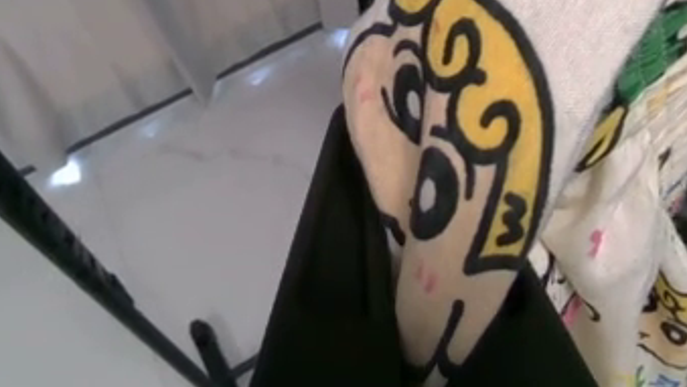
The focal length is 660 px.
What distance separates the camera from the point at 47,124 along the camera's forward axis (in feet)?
4.979

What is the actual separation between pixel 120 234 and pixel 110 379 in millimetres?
324

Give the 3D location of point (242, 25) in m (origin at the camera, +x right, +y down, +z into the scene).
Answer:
(-0.254, -0.423, 1.624)

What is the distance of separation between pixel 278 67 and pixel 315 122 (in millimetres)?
220

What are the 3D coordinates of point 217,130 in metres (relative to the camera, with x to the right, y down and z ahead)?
(-0.304, -0.153, 1.594)

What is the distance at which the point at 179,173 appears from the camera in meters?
1.536

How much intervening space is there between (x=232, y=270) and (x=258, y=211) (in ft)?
0.475

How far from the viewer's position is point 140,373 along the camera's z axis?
1.286 m

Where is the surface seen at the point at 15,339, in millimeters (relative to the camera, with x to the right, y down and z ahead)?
(-674, 299, 1365)

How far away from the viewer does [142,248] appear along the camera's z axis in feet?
4.724

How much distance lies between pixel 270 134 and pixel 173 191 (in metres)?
0.261

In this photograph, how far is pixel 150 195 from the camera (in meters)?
1.515

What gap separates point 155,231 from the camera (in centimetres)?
145.8

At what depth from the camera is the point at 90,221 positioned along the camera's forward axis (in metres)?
1.495

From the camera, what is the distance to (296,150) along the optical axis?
1.523 metres

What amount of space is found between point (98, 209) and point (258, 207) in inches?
15.10

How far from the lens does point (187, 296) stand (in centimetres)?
136.0
